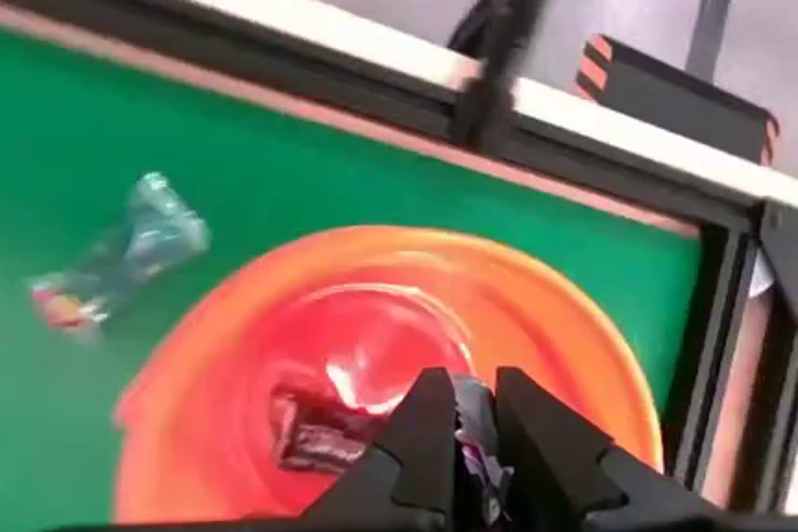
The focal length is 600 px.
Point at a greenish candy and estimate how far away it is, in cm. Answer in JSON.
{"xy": [122, 253], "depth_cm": 24.4}
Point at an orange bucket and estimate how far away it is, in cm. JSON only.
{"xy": [196, 366], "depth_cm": 14.9}
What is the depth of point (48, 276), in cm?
23.8
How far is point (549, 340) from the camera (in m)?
0.181
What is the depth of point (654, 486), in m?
0.065
